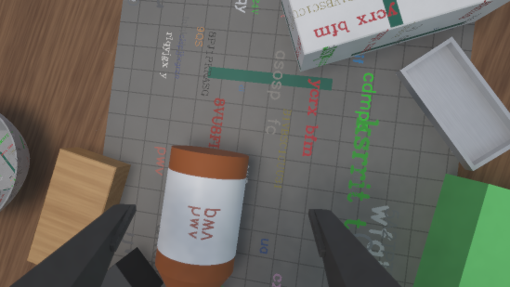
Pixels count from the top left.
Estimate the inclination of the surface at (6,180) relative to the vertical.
~90°
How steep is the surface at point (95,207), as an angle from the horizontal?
~0°
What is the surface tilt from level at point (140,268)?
~90°
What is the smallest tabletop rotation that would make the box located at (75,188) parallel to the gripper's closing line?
~74°
